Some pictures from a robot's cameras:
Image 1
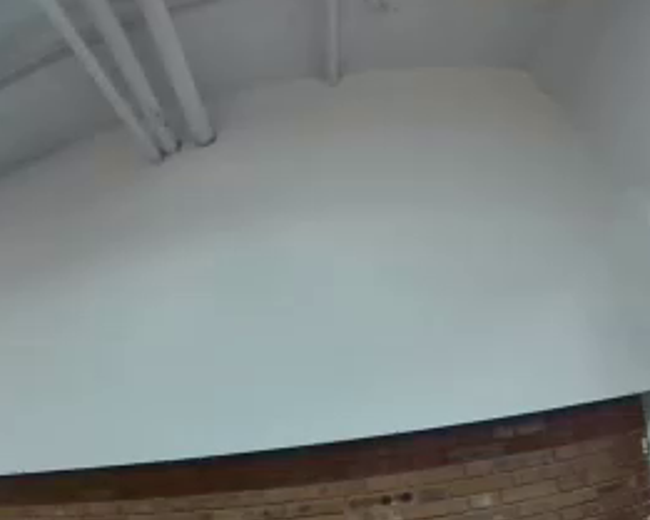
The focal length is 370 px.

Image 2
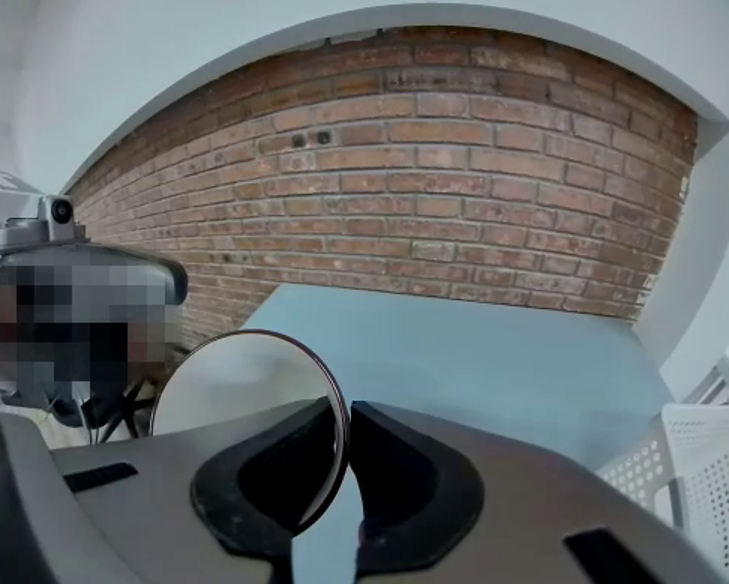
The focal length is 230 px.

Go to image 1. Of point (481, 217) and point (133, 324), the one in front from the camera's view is point (133, 324).
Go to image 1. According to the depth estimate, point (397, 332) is 4.2 feet from the camera.
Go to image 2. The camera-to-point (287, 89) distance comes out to 1.4 feet.
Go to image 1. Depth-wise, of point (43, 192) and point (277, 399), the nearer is point (277, 399).
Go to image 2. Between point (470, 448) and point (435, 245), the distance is 1.9 feet.
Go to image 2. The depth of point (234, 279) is 2.8 feet.
